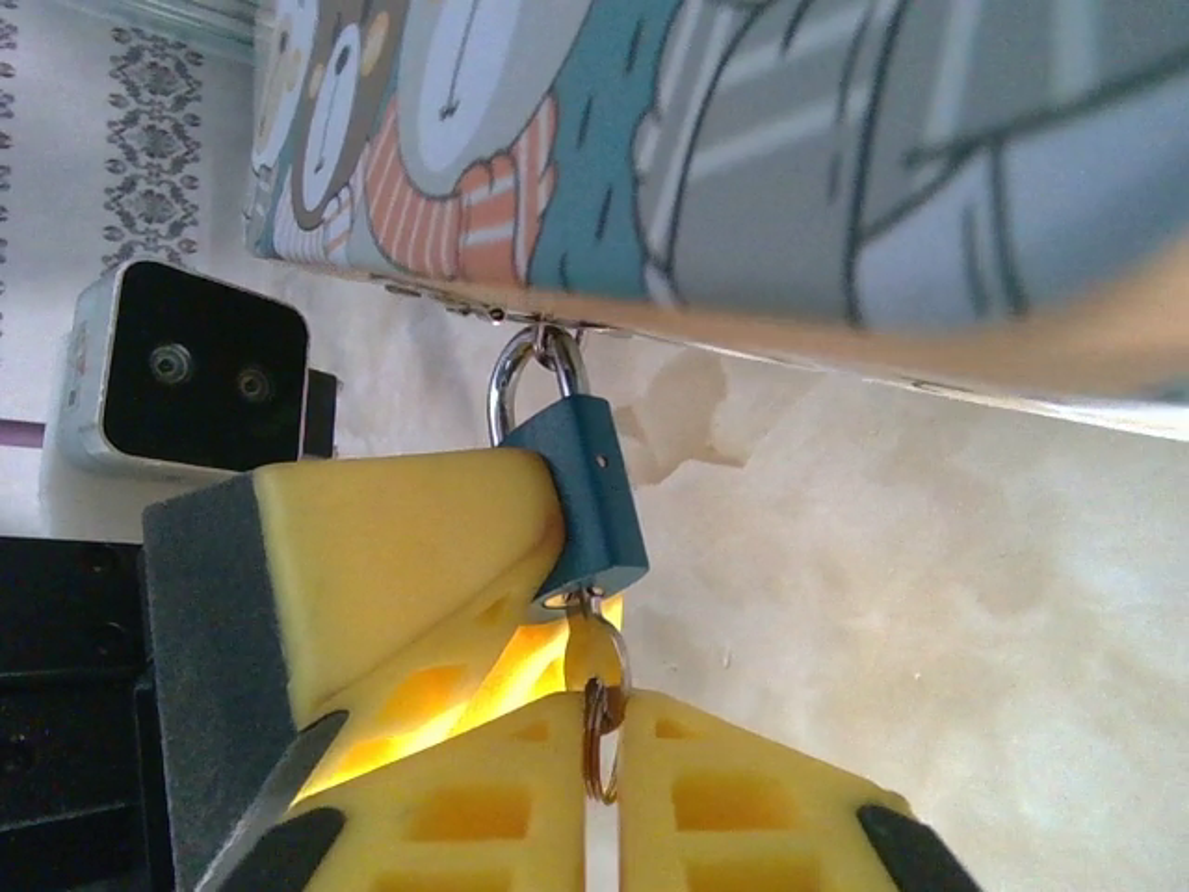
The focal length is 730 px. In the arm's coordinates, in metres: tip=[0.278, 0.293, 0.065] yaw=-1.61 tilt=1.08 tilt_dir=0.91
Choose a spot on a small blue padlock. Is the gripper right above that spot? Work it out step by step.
Small blue padlock: at (591, 487)
Spot straight below the gripper: (862, 677)
Offset right in the image ≈ 0.003 m
Offset up in the image ≈ 0.030 m
Image right, in the arm's axes = (cos(yaw), sin(yaw)) = (cos(-1.61), sin(-1.61)) = (-0.039, -0.999)
Image up, in the arm's axes = (-sin(yaw), cos(yaw)) = (0.999, -0.039)
Move = offset right × image right + offset up × image up = 0.003 × (-0.039, -0.999) + 0.030 × (0.999, -0.039) = (0.030, -0.004) m
New position = tip + move = (0.278, 0.293) + (0.030, -0.004) = (0.308, 0.289) m
Length of the move = √(0.030² + (-0.004)²) = 0.030 m
Lined up (within 0.02 m)? 0.030 ≥ 0.02, so no
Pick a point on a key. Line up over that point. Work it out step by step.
Key: at (591, 655)
Spot straight below the gripper: (862, 677)
Offset right in the image ≈ -0.004 m
Offset up in the image ≈ 0.009 m
Image right, in the arm's axes = (cos(yaw), sin(yaw)) = (cos(-1.61), sin(-1.61)) = (-0.039, -0.999)
Image up, in the arm's axes = (-sin(yaw), cos(yaw)) = (0.999, -0.039)
Move = offset right × image right + offset up × image up = -0.004 × (-0.039, -0.999) + 0.009 × (0.999, -0.039) = (0.009, 0.004) m
New position = tip + move = (0.278, 0.293) + (0.009, 0.004) = (0.287, 0.297) m
Length of the move = √(0.009² + 0.004²) = 0.010 m
Lined up to begin with (within 0.02 m)? 0.010 < 0.02, so yes
